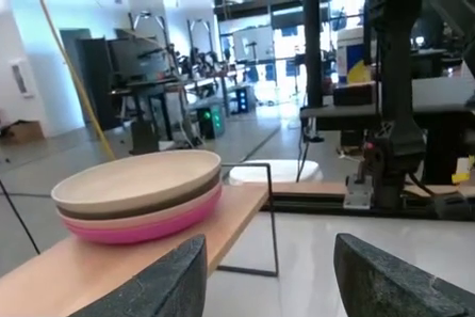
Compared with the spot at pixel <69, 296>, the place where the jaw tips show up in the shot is higher.
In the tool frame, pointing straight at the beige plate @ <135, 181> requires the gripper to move down.
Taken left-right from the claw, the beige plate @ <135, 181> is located 14.8 cm to the left.
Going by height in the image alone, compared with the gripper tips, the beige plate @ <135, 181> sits higher.
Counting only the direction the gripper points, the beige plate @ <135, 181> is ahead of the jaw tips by 32.8 cm.
